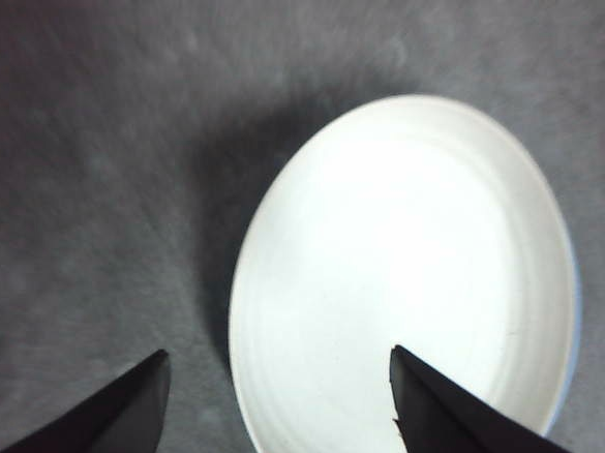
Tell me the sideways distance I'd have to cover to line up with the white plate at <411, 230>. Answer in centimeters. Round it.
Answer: right 7
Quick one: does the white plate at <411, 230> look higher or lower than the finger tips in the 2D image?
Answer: higher
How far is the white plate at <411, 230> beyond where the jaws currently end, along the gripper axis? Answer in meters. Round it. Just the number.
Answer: 0.14
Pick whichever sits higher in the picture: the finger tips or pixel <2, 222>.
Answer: pixel <2, 222>
